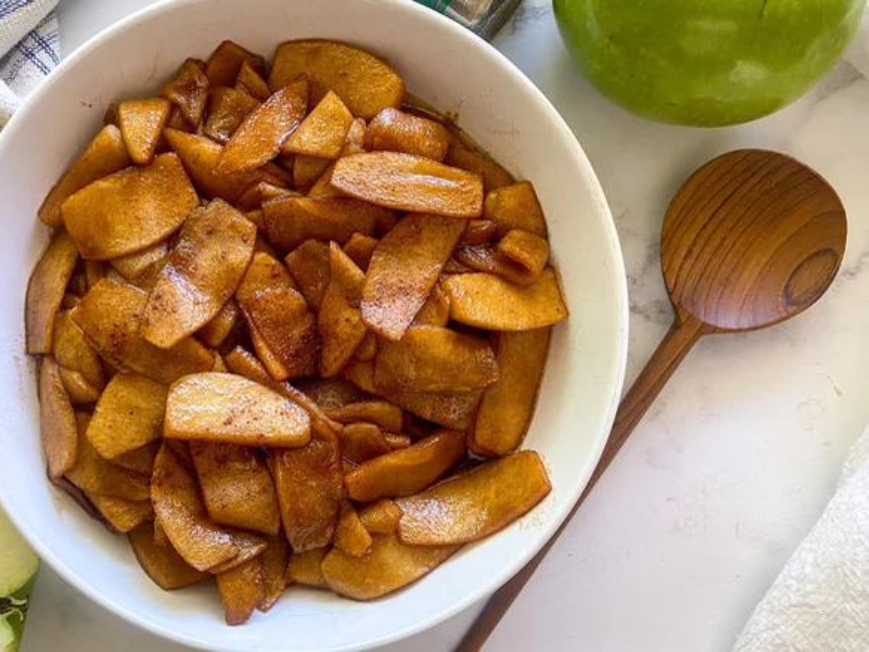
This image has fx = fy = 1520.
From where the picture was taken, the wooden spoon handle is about 44.2 cm away.
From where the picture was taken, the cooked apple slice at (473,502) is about 40.9 cm away.
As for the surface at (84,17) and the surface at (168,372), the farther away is the surface at (84,17).
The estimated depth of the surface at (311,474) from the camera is 40.1 cm.
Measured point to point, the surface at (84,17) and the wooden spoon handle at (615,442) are 20.4 cm apart.
